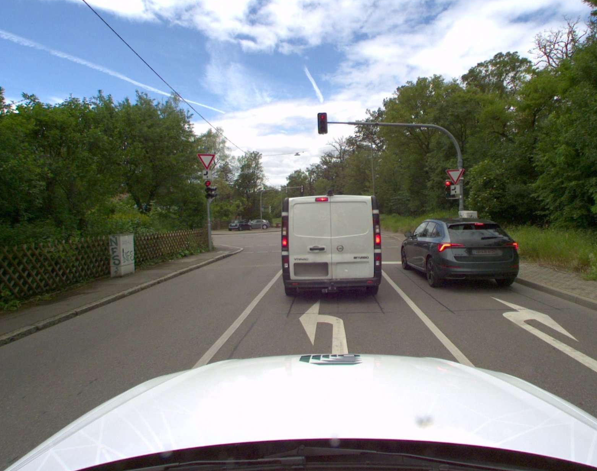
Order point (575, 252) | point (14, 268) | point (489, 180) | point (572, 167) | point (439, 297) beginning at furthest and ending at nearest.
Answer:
point (489, 180)
point (572, 167)
point (575, 252)
point (14, 268)
point (439, 297)

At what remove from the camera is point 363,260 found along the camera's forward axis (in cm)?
665

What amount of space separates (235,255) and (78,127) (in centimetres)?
807

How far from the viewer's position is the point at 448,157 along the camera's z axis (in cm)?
2518

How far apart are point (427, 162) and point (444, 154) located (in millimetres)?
7093

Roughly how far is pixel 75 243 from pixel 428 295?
7.84m

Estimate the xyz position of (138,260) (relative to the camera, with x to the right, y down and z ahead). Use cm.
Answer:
(-483, 73, 1182)

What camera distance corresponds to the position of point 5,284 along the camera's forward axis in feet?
23.6

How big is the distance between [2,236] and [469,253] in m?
9.18

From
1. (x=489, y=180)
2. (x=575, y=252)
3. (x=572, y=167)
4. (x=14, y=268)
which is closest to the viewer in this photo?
(x=14, y=268)

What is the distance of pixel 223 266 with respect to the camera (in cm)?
1277

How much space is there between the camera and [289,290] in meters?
7.26

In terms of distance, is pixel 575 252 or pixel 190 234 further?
pixel 190 234

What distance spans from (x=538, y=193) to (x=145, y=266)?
56.2ft

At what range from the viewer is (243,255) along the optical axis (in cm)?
1630

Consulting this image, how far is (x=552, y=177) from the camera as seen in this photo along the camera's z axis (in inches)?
612

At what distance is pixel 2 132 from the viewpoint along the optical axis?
7551 mm

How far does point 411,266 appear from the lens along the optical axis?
10304 millimetres

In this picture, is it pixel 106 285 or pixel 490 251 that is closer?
pixel 490 251

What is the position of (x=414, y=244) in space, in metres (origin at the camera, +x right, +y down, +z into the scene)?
(2.95, 0.22, 9.15)

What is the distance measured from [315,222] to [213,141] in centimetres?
6214

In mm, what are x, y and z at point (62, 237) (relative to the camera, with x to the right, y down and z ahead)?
(-5410, 35, 9004)

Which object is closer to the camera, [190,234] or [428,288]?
[428,288]
